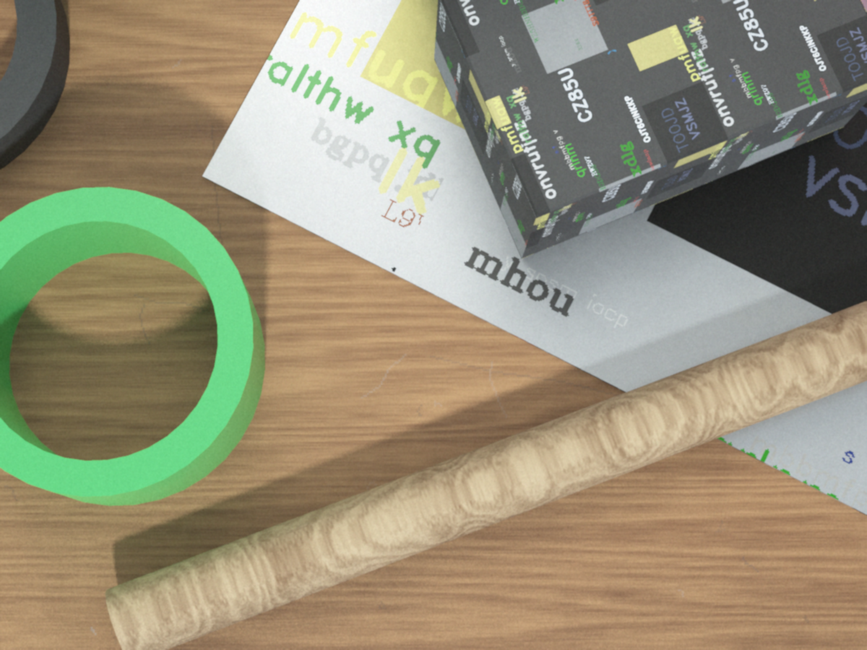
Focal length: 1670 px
From the camera, how far is point (673, 97), in millimetres? A rough figure will do. Don't use digits.

five hundred twenty millimetres

quick q: point (550, 459) under 900 millimetres from the cam?

yep

Estimate depth: point (782, 92). (Unit: millimetres) A rough figure will do. Don't use digits.

five hundred twenty-one millimetres

distance point (550, 459) and point (782, 92)
(Unit: millimetres) A rough figure will do. Don't use digits.

one hundred thirty-seven millimetres

